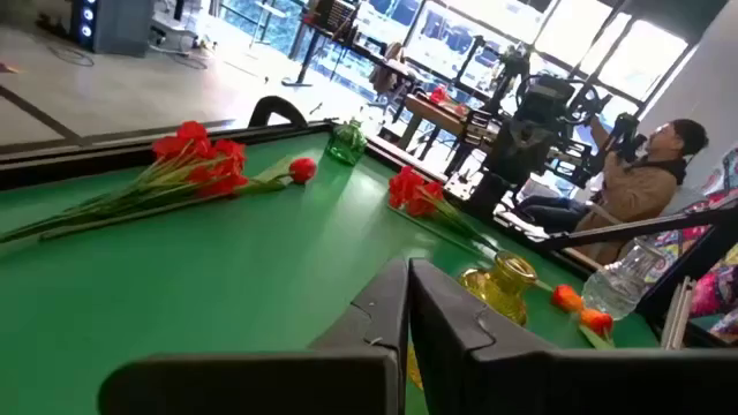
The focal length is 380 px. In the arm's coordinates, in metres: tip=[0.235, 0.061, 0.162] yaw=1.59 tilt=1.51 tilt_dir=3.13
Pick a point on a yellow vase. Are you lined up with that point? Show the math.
Yellow vase: pixel (498, 286)
Where the gripper would land, going straight down: below the image
Offset right in the image ≈ 0.096 m
Offset up in the image ≈ 0.104 m
Image right, in the arm's axes = (cos(yaw), sin(yaw)) = (cos(1.59), sin(1.59)) = (-0.019, 1.000)
Image up, in the arm's axes = (-sin(yaw), cos(yaw)) = (-1.000, -0.019)
Move = offset right · image right + offset up · image up = 0.096 · (-0.019, 1.000) + 0.104 · (-1.000, -0.019) = (-0.106, 0.094) m
New position = tip + move = (0.235, 0.061) + (-0.106, 0.094) = (0.129, 0.155) m
Distance to move = √((-0.106)² + 0.094²) = 0.142 m
Lined up (within 0.02 m)? 0.142 ≥ 0.02, so no
